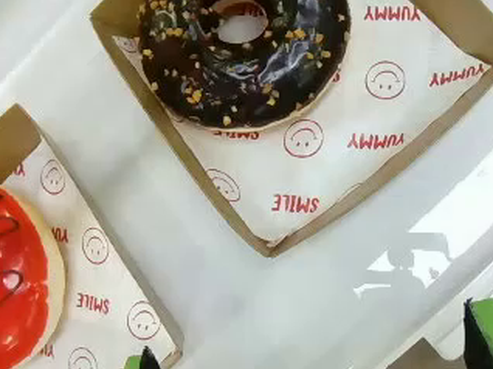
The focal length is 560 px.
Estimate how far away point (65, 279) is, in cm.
25.9
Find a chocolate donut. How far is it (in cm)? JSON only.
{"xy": [220, 84], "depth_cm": 22.5}
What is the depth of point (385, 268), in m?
0.228
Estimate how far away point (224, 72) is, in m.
0.225
